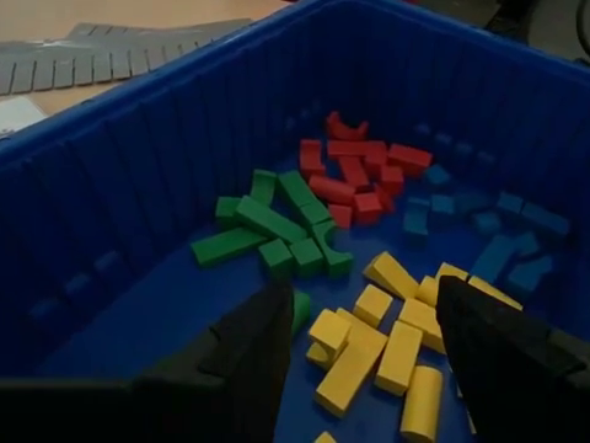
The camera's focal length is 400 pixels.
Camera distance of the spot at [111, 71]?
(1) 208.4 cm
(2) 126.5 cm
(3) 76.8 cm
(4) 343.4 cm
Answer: 3
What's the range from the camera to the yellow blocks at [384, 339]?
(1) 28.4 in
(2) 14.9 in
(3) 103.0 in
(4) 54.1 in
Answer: 2
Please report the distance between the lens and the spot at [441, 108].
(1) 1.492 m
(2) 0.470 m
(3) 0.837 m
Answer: 2
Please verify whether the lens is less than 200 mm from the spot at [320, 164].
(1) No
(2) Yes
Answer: 1
